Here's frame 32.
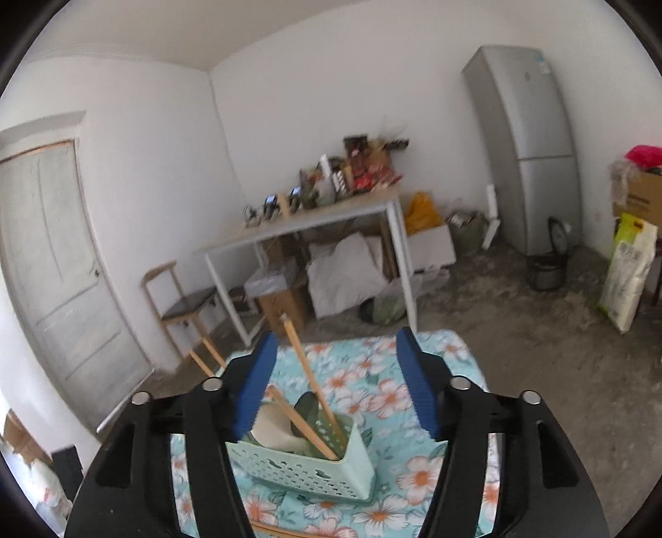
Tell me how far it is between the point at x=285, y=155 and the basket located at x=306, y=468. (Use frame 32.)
2.55 metres
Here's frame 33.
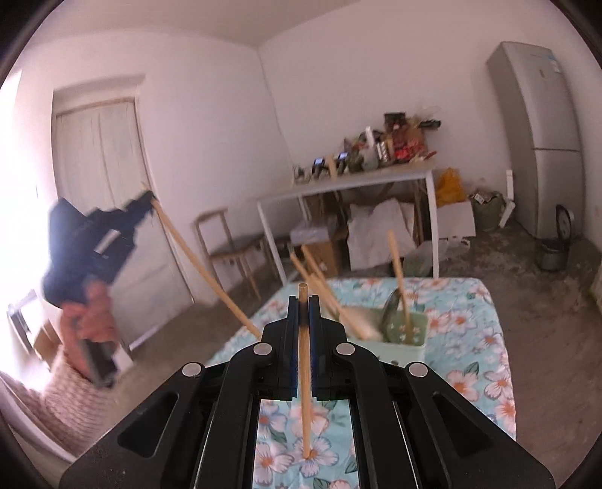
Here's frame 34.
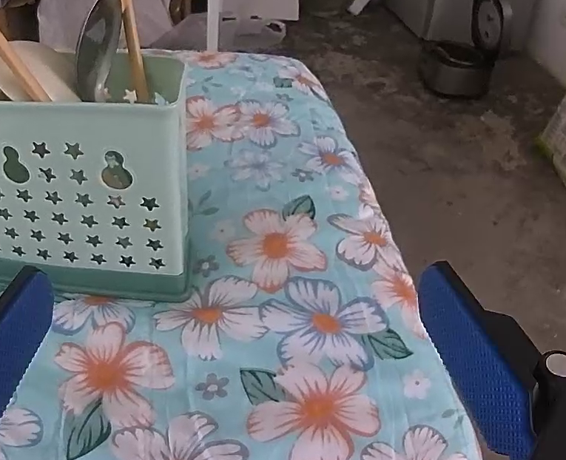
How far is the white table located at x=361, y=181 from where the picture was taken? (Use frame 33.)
1.15 metres
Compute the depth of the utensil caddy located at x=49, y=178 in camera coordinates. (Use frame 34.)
0.22 metres
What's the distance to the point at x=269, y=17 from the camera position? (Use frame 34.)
1.81 metres
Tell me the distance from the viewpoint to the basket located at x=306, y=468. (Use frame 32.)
0.20 metres
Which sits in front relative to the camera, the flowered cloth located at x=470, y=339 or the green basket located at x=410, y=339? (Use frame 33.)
The green basket
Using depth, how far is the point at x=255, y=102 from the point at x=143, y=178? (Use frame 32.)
1.41 metres
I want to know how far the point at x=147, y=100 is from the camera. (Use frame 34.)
0.25 metres
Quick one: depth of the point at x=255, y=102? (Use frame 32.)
2.14 metres
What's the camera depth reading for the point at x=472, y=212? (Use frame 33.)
1.55 metres
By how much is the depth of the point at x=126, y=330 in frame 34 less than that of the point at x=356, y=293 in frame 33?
0.27 metres
